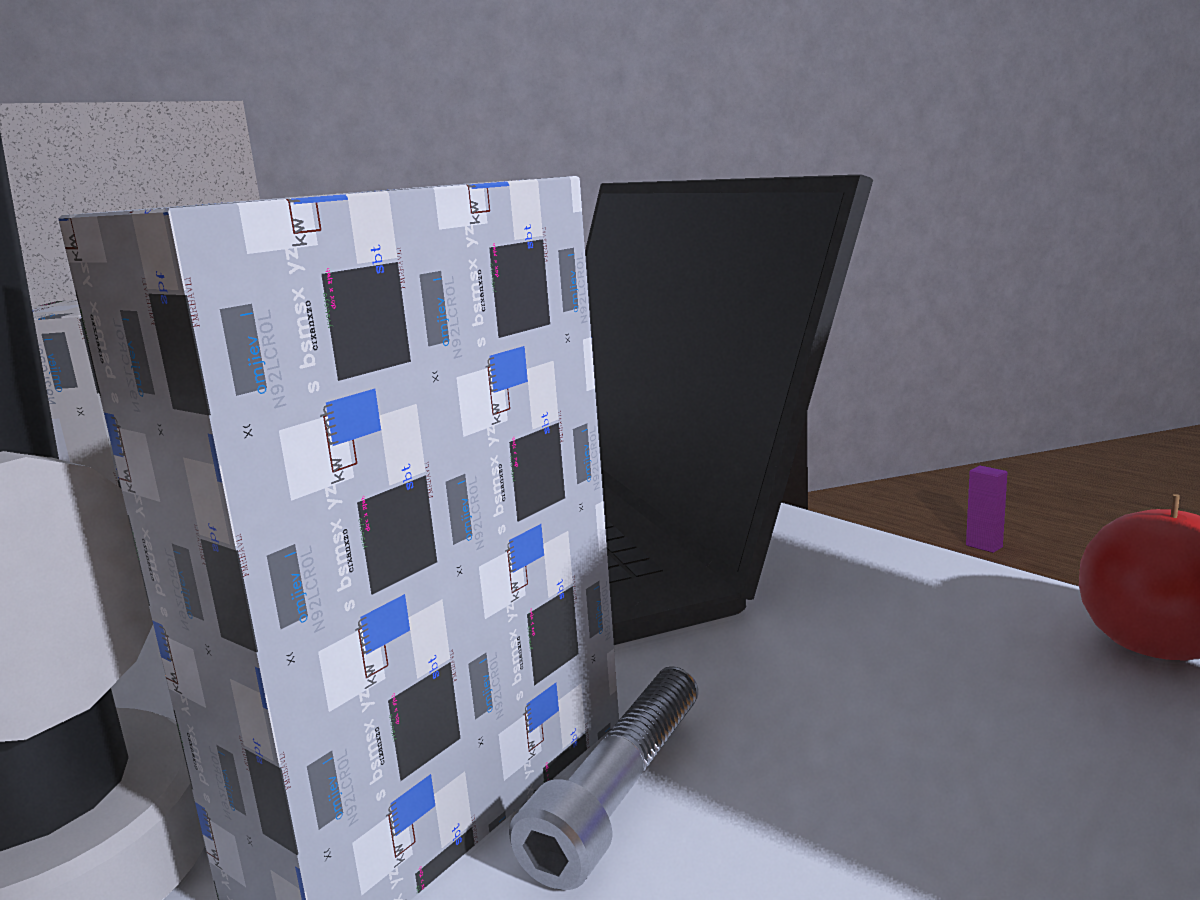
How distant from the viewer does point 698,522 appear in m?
0.532

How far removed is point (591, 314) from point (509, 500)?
0.434 metres

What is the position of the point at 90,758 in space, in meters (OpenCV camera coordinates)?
(-0.171, 0.104, 0.310)

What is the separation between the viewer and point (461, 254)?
29.0 centimetres

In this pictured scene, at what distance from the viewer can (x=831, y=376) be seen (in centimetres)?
304.1

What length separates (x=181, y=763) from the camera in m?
0.332

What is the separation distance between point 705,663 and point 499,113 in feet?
7.742

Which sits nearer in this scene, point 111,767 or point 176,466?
point 176,466

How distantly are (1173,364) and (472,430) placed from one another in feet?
12.528

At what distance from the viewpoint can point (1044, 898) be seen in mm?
290

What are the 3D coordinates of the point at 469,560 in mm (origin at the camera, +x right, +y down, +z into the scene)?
(-44, 37, 310)

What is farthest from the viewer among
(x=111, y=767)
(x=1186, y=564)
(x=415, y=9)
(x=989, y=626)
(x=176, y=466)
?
(x=415, y=9)

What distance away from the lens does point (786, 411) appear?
1.539ft

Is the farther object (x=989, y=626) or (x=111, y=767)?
(x=989, y=626)

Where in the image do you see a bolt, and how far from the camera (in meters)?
(586,802), 0.306 meters

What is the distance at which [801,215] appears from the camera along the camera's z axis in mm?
483

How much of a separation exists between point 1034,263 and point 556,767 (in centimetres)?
324.8

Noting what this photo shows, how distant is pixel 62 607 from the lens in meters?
0.281
